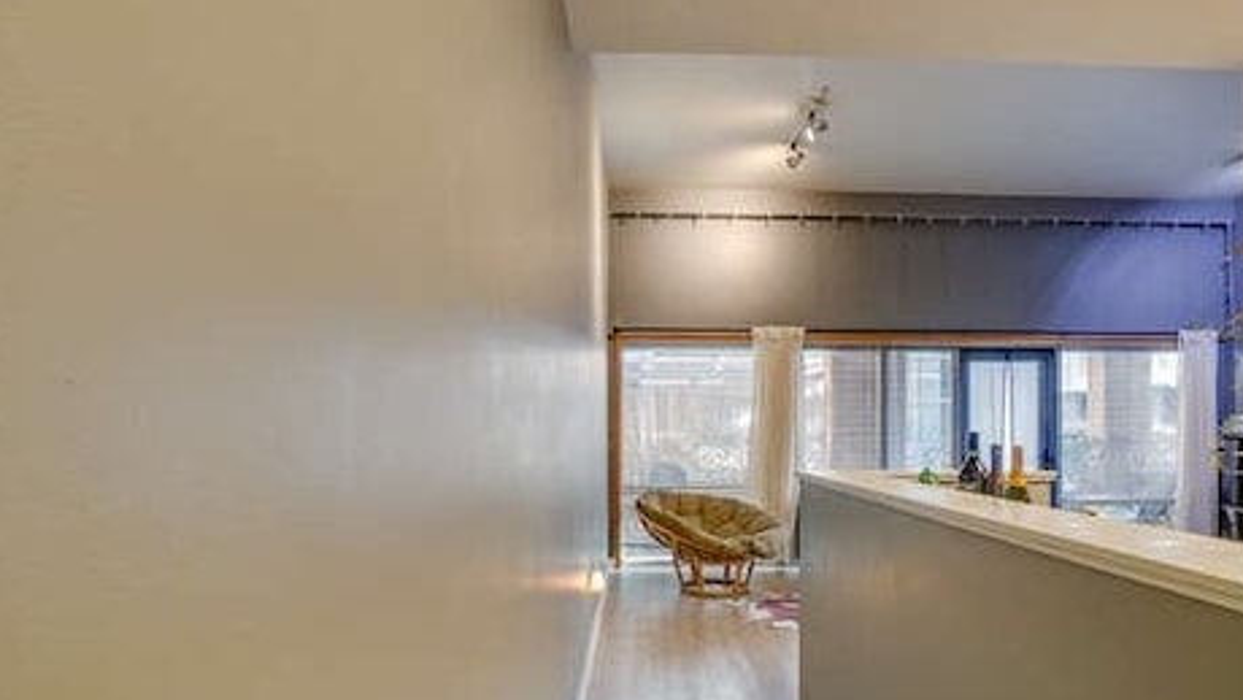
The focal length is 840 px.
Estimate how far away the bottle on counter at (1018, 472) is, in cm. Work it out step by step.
Edges: (1013, 444), (1019, 501)
Physical size ~ 22.6 cm
Size in the image = sqrt((1019 - 1013)**2 + (501 - 444)**2) = 57 px
Depth = focal length * physical size / size in the image = 840 * 22.6 / 57 = 333.1 cm
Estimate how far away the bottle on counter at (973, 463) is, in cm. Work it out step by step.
Edges: (977, 431), (967, 488)
Physical size ~ 25.9 cm
Size in the image = sqrt((977 - 967)**2 + (488 - 431)**2) = 58 px
Depth = focal length * physical size / size in the image = 840 * 25.9 / 58 = 375.1 cm
